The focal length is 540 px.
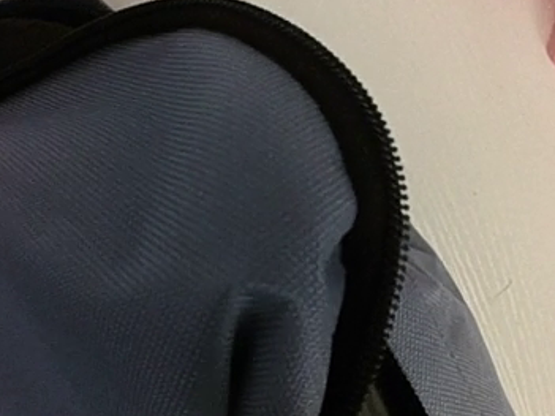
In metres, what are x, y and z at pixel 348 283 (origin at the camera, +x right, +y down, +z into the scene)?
(0.013, 0.014, 0.097)

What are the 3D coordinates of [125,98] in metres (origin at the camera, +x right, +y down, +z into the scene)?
(-0.035, -0.025, 0.119)

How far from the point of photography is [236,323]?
0.327ft

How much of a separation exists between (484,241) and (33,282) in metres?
0.187

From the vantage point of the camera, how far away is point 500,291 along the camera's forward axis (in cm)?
23.3

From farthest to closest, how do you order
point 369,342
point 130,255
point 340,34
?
point 340,34 > point 130,255 > point 369,342

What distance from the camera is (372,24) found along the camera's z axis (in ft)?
0.742

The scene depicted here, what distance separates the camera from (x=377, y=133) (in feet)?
0.315

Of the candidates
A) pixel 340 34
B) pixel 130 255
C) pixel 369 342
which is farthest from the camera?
pixel 340 34

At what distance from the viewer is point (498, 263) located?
9.16 inches

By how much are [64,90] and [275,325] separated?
82mm

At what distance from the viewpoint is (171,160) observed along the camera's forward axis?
11.1 centimetres

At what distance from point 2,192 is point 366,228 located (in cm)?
9.9

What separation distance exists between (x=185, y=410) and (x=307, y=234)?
4.5 cm

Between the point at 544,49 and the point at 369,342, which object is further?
the point at 544,49

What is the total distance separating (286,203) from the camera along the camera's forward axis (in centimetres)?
9.8

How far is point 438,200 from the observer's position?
0.229 m

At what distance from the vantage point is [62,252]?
0.410 ft

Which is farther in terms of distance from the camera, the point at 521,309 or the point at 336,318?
the point at 521,309

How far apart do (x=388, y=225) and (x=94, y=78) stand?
79 mm

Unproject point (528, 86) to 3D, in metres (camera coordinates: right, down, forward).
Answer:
(0.122, -0.059, 0.237)

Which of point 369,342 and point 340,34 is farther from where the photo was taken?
point 340,34

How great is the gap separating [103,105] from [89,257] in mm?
36
